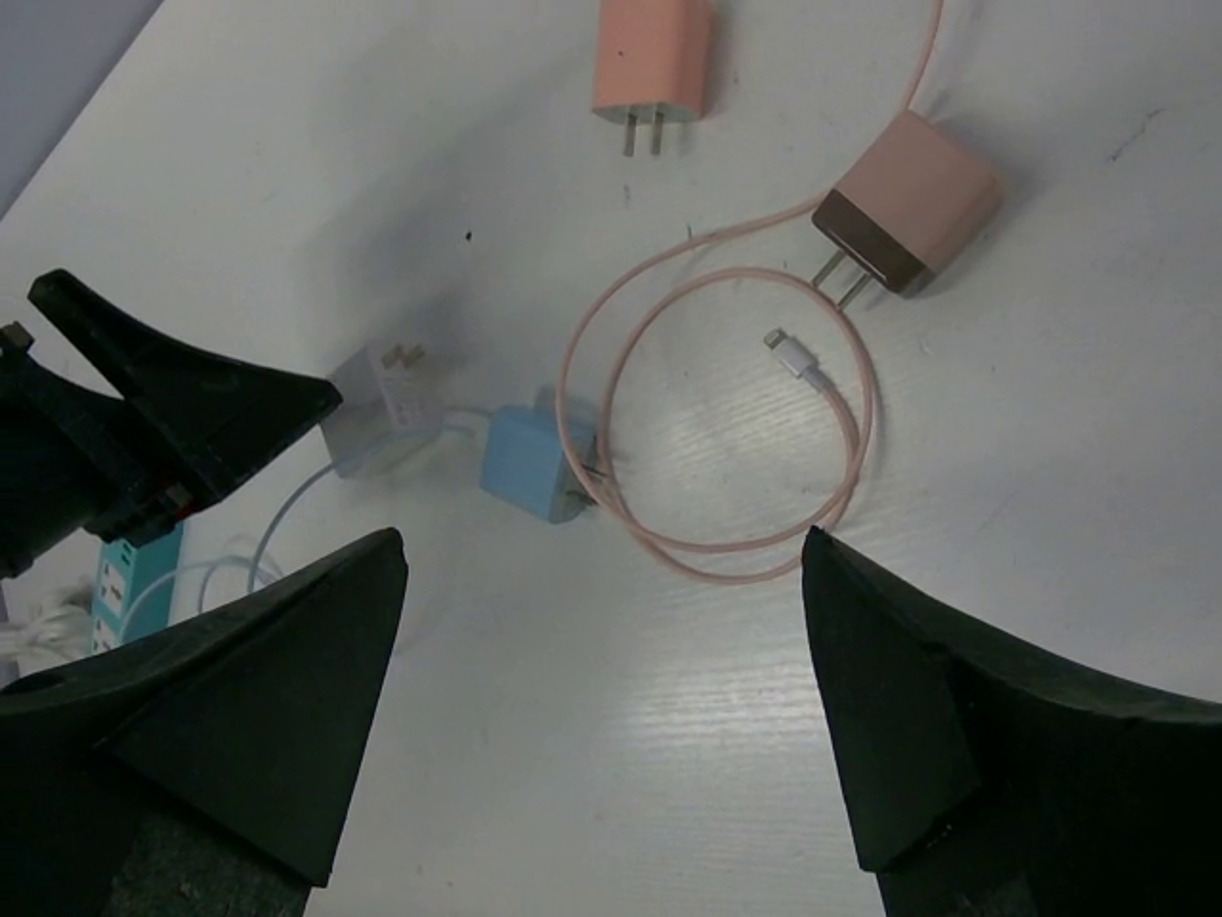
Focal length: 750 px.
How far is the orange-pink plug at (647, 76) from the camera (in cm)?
29.3
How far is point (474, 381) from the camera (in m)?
0.38
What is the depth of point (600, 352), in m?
0.33
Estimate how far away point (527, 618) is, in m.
0.37
